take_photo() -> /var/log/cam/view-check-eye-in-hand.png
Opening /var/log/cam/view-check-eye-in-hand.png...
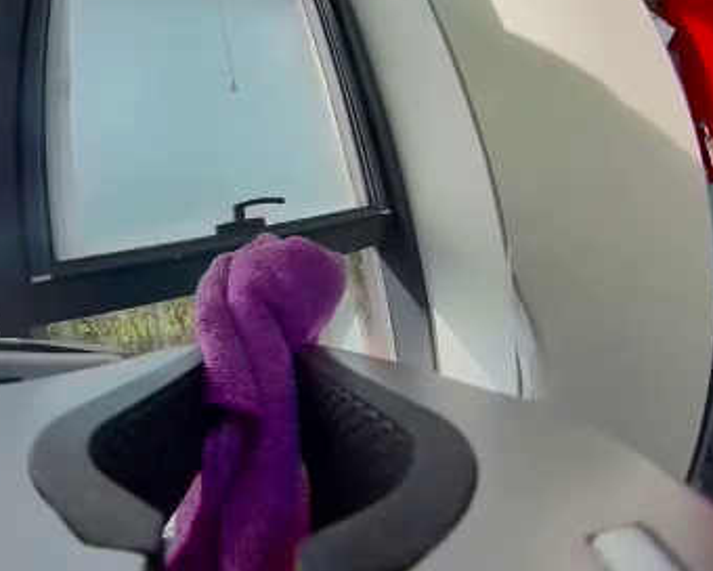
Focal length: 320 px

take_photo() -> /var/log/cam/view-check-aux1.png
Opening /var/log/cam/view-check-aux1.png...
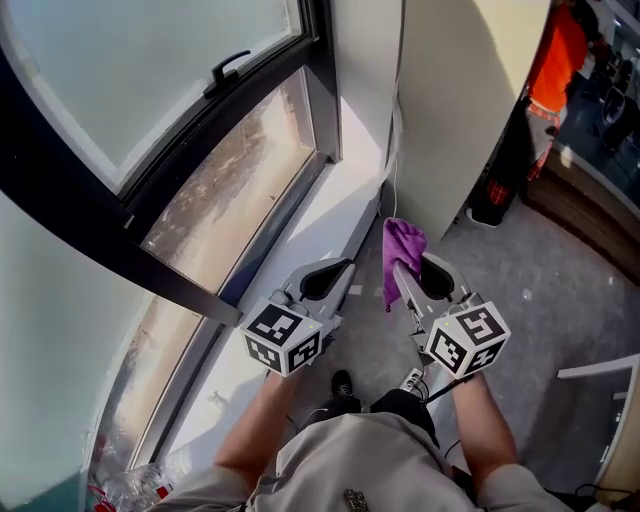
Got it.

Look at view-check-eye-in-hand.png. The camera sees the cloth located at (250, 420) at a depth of 91 millimetres.
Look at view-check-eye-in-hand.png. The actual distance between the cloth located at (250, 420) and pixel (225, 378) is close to 15 millimetres.
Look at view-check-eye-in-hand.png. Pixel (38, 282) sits 359 millimetres from the camera.
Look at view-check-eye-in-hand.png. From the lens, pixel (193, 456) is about 87 millimetres away.
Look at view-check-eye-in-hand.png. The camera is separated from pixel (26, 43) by 248 millimetres.
